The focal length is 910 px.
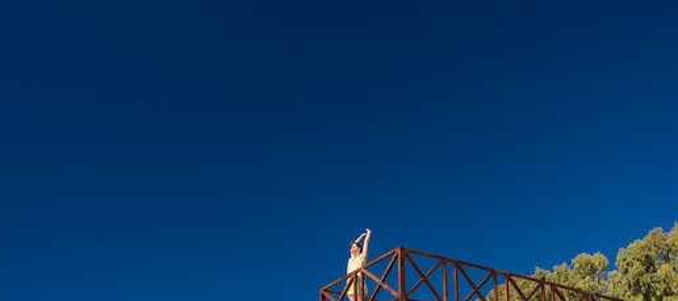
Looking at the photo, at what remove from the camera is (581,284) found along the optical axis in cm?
3837

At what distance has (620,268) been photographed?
34.0 metres

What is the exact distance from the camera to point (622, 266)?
3397cm

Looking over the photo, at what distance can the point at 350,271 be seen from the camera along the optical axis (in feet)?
51.8

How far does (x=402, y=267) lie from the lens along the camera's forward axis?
13.9 metres

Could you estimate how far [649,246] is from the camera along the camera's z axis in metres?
34.7

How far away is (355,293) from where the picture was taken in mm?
14794

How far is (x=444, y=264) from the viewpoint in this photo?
14.5 metres

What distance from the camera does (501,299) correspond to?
4006 centimetres
